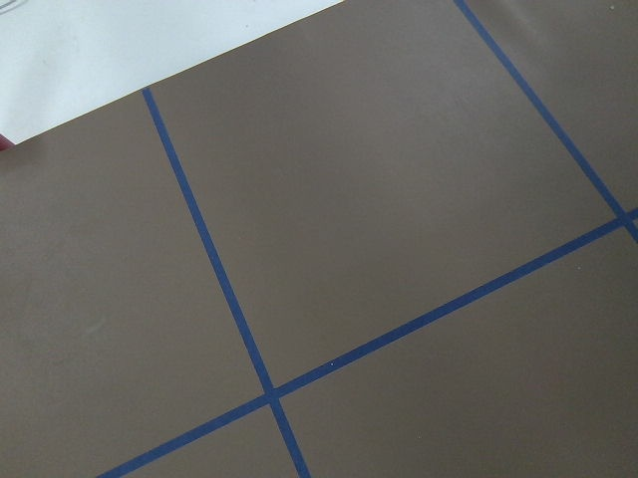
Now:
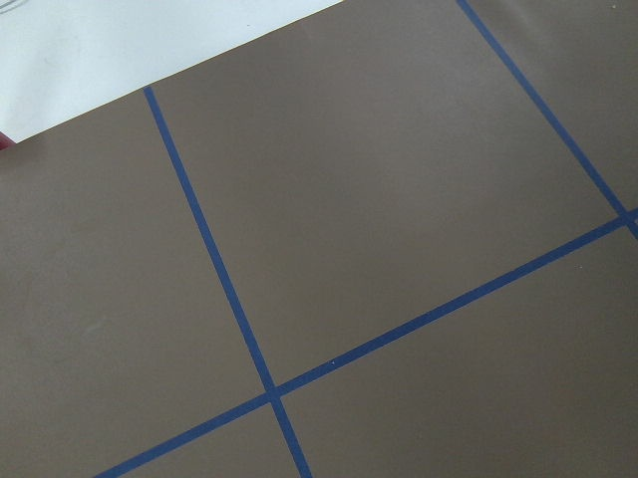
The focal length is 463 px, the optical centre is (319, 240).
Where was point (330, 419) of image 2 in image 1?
[329, 420]
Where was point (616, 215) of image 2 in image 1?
[614, 216]
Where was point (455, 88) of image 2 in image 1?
[453, 89]
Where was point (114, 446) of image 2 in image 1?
[113, 448]
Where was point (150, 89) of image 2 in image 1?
[149, 90]
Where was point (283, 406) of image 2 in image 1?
[282, 408]
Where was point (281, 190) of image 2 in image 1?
[280, 191]
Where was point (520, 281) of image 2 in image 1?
[519, 282]
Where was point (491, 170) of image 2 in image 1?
[490, 171]
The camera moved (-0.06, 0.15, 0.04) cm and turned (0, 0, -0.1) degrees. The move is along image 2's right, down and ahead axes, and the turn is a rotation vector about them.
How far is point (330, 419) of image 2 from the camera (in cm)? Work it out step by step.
Match in image 1: (329, 420)
Lens distortion: small
With the camera's turn undone = (329, 420) rotated by (0, 0, 0.1) degrees = (329, 420)
Shift in x = 329 − 330 = -1 px, too small to triangulate
Estimated depth ≈ 43.7 cm
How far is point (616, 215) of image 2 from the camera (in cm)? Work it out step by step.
Match in image 1: (614, 216)
Lens distortion: small
With the camera's turn undone = (614, 216) rotated by (0, 0, 0.1) degrees = (614, 217)
Shift in x = 614 − 616 = -2 px, too small to triangulate
Estimated depth ≈ 47.8 cm
